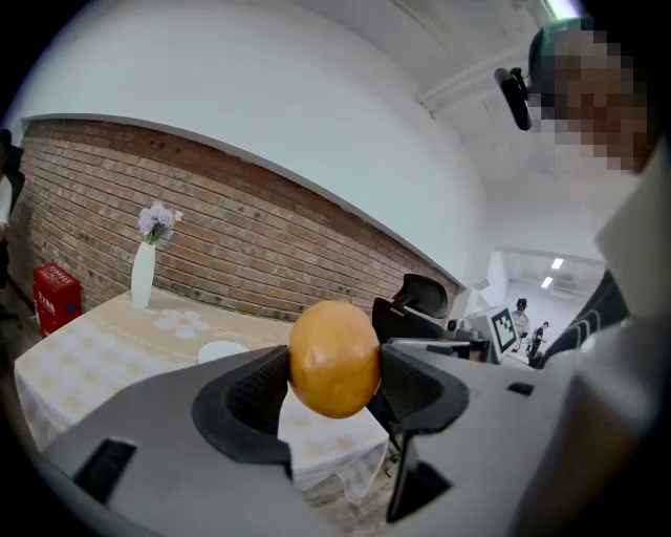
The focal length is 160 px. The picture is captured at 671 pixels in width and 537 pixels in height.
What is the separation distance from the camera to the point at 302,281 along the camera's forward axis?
892 millimetres

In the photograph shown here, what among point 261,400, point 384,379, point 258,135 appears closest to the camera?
point 261,400

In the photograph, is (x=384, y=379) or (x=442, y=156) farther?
(x=442, y=156)

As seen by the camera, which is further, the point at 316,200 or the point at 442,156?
the point at 442,156

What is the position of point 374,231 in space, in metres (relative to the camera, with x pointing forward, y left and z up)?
(1.075, -0.271, 0.261)

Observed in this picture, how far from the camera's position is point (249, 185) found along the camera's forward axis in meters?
0.682

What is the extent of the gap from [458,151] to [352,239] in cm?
182.0

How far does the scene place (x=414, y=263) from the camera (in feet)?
4.393

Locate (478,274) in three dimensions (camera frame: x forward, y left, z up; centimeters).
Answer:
(175.3, -196.7, -8.1)

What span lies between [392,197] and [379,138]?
0.398 meters

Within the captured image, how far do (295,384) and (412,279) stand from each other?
0.902 metres

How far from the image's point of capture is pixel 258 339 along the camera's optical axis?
511mm

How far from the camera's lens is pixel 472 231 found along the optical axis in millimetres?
1645

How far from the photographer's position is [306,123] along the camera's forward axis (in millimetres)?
625

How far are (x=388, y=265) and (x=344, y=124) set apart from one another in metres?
0.996

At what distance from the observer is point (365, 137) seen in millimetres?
785

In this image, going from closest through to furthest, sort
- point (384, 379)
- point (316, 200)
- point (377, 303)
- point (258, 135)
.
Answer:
point (384, 379) → point (258, 135) → point (316, 200) → point (377, 303)

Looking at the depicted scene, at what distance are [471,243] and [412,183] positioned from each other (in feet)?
4.569

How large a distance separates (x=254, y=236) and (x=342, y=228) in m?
0.508

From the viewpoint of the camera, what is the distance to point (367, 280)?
3.656ft

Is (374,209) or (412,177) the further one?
(412,177)

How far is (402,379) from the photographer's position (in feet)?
0.213

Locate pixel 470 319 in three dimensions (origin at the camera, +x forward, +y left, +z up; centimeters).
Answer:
(19.2, -20.3, -7.7)
